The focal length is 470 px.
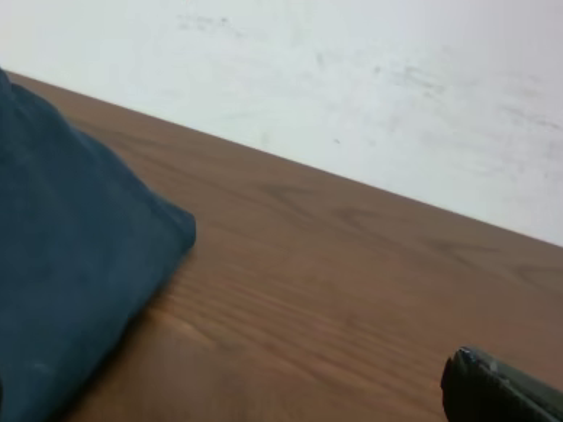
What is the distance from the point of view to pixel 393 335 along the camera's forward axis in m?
0.394

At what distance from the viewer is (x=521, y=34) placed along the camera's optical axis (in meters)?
0.553

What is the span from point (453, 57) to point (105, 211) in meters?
0.460

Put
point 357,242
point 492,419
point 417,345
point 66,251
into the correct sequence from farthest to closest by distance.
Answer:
point 357,242, point 417,345, point 66,251, point 492,419

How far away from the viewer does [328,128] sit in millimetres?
623

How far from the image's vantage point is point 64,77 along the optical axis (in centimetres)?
63.7

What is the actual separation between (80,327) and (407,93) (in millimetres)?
489

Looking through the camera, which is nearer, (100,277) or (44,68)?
(100,277)

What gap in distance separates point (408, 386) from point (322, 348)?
65 millimetres

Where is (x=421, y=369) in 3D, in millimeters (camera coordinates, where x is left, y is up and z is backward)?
(-104, -120, -371)

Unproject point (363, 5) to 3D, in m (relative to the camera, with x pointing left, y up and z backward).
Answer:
(-0.093, 0.238, -0.557)

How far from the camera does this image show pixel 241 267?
1.337 feet

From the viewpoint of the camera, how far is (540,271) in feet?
1.894

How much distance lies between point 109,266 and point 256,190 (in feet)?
0.958

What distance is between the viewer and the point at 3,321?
20.5 centimetres

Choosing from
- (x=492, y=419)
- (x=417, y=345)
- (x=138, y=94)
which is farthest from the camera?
(x=138, y=94)

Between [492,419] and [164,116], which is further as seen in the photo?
[164,116]

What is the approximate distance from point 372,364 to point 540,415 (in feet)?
0.968

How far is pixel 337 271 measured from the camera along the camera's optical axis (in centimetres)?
44.7

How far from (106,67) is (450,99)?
0.447m

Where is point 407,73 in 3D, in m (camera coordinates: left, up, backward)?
(-0.147, 0.165, -0.584)

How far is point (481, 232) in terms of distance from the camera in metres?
0.620
